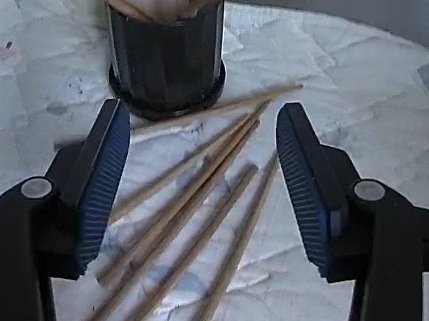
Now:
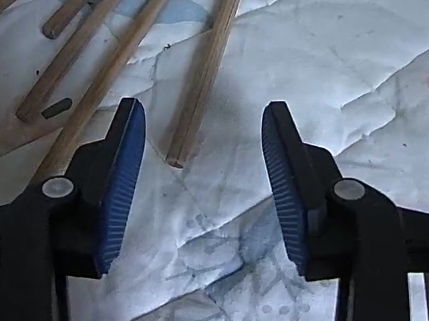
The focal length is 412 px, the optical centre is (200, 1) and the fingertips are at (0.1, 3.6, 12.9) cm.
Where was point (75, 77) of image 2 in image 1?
[118, 315]
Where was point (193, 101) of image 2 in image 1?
out of view
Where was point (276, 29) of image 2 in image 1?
[248, 306]
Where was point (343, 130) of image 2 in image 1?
out of view
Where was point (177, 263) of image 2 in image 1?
out of view
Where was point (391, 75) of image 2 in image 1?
out of view
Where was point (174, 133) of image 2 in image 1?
out of view
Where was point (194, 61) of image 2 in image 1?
[193, 320]
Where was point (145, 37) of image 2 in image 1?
[165, 297]
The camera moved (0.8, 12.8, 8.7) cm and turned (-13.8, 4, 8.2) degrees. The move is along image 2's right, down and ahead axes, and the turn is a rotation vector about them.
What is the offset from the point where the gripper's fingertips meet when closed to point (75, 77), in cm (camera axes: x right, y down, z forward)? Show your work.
Match in image 1: (118, 315)
Lens distortion: too large to triangulate
Depth by eye ≈ 16.3 cm
Right of the camera ≈ -5.2 cm
Down from the camera ≈ 3.1 cm
Offset = (right, down, depth) - fingertips = (-5.2, 3.1, 16.3) - (0.1, 3.6, 12.9) = (-5.3, -0.5, 3.4) cm
Between the fingers? no
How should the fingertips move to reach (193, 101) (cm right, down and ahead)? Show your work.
Match in image 1: out of view, so can't triangulate
Depth by eye ≈ 14.9 cm
Right of the camera = (x - centre x) × depth / focal length = (193 - 200) × 14.9 / 412 = -0.3 cm
Down from the camera = (y - centre y) × depth / focal length = (101 - 1) × 14.9 / 412 = 3.6 cm
Offset = (right, down, depth) - fingertips = (-0.3, 3.6, 14.9) - (0.1, 3.6, 12.9) = (-0.4, 0.0, 2.0) cm
Between the fingers? no
